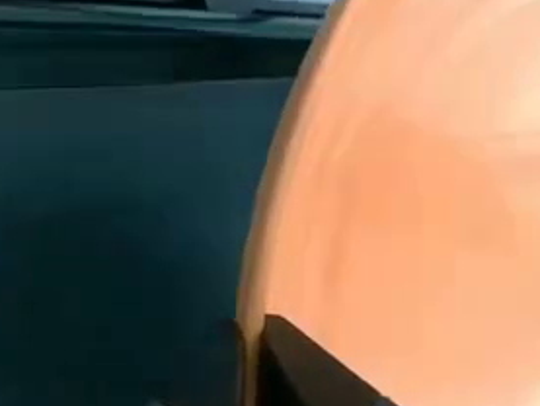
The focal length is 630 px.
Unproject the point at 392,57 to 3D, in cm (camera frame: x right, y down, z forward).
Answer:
(2.1, -2.6, 12.0)

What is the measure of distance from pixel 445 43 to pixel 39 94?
0.14 meters

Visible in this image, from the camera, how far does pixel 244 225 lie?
0.882ft

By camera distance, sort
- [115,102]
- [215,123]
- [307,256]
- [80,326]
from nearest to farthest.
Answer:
[307,256]
[80,326]
[115,102]
[215,123]

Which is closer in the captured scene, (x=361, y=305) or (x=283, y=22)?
(x=361, y=305)

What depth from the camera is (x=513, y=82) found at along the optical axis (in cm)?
13.7

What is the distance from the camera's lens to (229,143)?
274 mm

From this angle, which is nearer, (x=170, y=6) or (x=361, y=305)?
(x=361, y=305)

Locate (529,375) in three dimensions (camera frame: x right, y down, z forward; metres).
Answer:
(0.059, 0.040, 0.153)

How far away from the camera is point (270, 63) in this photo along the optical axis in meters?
0.29

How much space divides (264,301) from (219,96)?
187 mm

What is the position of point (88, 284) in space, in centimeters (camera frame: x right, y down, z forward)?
(-6.3, 2.8, 21.1)

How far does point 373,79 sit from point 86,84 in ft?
0.47

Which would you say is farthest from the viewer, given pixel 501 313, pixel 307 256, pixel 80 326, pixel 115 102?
pixel 115 102

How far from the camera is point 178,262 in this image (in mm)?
240

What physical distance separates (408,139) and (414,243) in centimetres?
2.2

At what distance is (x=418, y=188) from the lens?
13.2cm

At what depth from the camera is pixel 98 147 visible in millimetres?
227

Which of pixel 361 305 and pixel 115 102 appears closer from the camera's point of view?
pixel 361 305

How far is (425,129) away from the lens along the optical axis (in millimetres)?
129

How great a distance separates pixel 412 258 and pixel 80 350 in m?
0.12

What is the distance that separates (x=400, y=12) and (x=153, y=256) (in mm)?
144

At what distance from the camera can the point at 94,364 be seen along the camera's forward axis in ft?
0.67
